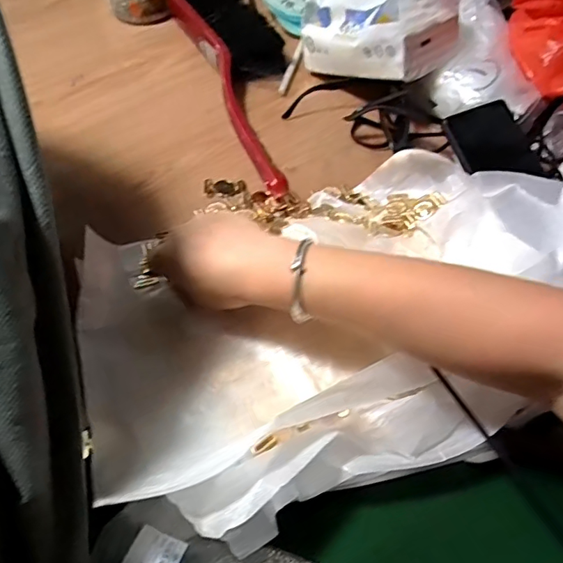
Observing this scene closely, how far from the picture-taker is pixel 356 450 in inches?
12.76

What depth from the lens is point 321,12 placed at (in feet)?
1.896

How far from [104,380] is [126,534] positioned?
0.099 m

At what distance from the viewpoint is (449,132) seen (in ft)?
1.512

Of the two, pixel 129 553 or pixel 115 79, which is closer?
pixel 129 553

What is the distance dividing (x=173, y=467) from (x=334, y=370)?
0.129m

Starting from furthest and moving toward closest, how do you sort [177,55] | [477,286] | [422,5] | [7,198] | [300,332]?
[177,55] > [422,5] > [300,332] > [477,286] > [7,198]

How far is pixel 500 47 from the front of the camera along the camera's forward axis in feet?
1.822

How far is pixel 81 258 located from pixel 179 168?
6.37 inches

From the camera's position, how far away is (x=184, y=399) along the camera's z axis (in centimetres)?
33.8

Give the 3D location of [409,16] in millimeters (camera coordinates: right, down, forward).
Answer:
(125, -255, 498)

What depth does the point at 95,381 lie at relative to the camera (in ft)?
1.099

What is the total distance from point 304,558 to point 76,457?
160 mm

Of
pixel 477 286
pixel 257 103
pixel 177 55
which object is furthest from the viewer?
pixel 177 55

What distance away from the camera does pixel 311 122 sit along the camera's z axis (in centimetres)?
58.0

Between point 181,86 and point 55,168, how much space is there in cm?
18.4

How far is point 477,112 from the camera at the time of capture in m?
0.473

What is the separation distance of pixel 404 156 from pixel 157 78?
1.088 ft

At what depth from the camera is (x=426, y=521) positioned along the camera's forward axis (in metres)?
0.328

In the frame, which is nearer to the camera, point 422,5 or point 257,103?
point 422,5

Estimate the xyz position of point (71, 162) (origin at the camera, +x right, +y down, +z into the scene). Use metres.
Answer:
(-0.217, -0.121, 0.550)

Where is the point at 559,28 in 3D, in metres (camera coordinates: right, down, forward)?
(0.286, -0.258, 0.514)

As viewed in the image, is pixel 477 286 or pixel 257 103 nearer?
pixel 477 286
